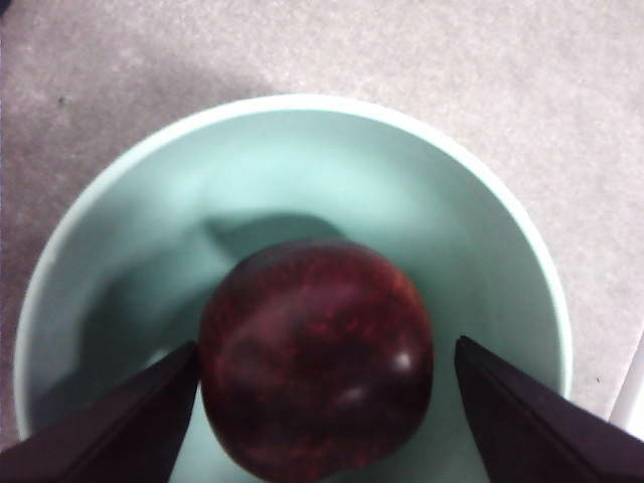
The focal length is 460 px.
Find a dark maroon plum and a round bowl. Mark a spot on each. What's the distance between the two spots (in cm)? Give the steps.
Dark maroon plum: at (316, 354), depth ~ 9.6 cm
Round bowl: at (243, 176), depth ~ 13.2 cm
Difference in the image plane ~ 4.8 cm
Depth difference = 13.2 - 9.6 = 3.6 cm
Total distance = sqrt(difference in the image plane**2 + depth difference**2) = sqrt(4.8**2 + 3.6**2) = 6.0 cm
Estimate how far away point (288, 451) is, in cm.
9.6
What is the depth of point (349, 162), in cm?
13.2
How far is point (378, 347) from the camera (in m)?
0.10
